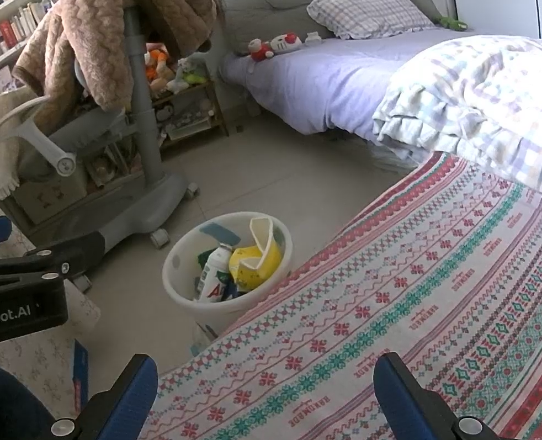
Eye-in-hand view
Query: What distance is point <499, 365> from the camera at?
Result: 227 mm from the camera.
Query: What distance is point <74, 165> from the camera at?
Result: About 848 mm.
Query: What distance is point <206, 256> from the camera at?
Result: Maybe 507 mm.
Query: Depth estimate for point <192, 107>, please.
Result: 1778 mm or so.
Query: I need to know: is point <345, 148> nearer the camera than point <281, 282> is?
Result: no
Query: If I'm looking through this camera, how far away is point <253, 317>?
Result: 343 mm.
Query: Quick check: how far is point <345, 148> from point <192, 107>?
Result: Somewhere around 904 mm.
